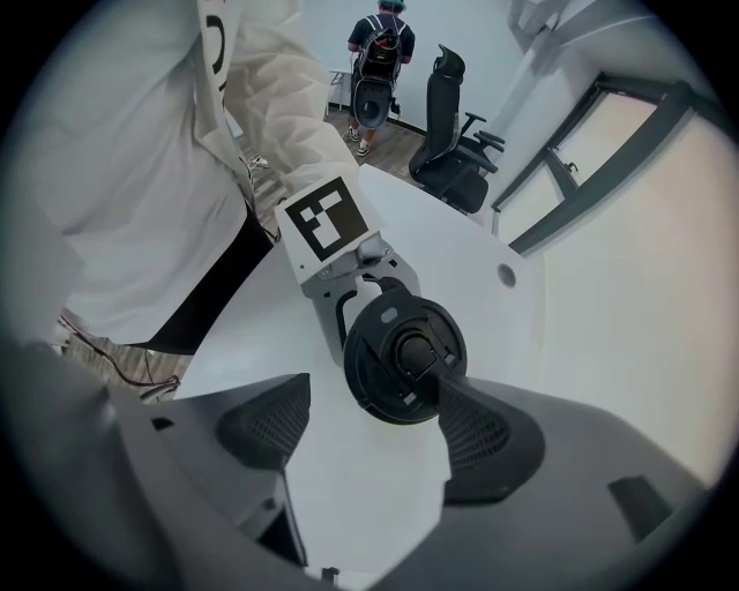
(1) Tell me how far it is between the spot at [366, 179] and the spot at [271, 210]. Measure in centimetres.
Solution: roughly 130.7 centimetres
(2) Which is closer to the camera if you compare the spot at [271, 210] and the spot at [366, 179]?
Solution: The closer one is the spot at [366, 179].
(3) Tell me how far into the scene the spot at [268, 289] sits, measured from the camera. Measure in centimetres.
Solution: About 29.5 centimetres.
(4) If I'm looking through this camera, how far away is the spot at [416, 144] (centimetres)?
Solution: Around 207.2 centimetres.
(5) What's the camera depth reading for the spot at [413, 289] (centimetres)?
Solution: Looks like 19.7 centimetres.
